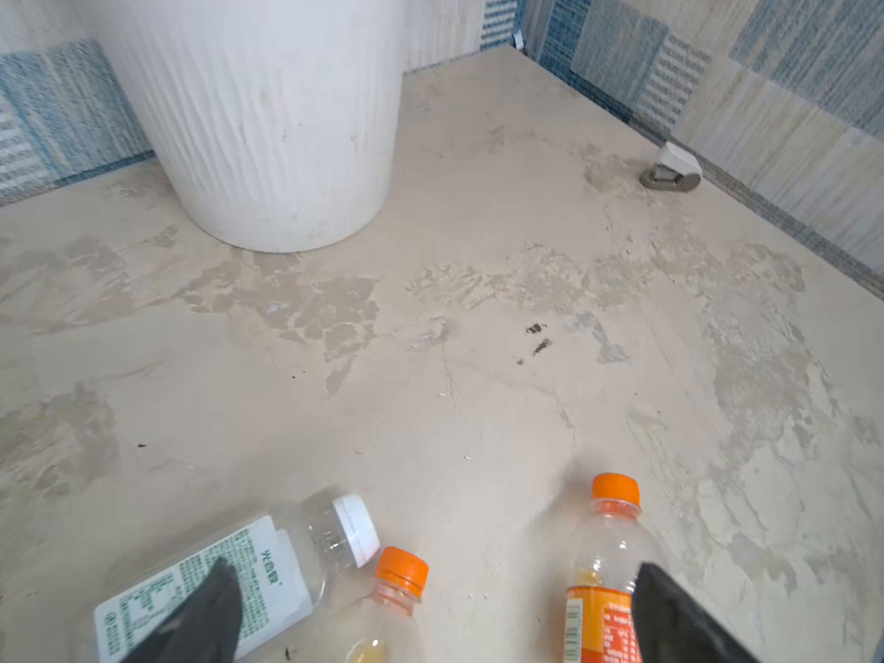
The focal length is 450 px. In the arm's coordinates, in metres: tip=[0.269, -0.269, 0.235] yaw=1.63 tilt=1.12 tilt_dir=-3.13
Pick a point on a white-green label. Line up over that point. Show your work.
White-green label: at (255, 548)
Spot straight below the gripper: (398, 654)
Gap right in the image ≈ -0.083 m
Gap up in the image ≈ 0.046 m
Image right, in the arm's axes = (cos(yaw), sin(yaw)) = (cos(1.63), sin(1.63)) = (-0.059, 0.998)
Image up, in the arm's axes = (-sin(yaw), cos(yaw)) = (-0.998, -0.059)
Move = gap right · image right + gap up · image up = -0.083 · (-0.059, 0.998) + 0.046 · (-0.998, -0.059) = (-0.041, -0.086) m
Target = tip + move = (0.269, -0.269) + (-0.041, -0.086) = (0.228, -0.355) m
Length of the move = √((-0.041)² + (-0.086)²) = 0.095 m
Lined up already (within 0.02 m)? 0.095 ≥ 0.02, so no
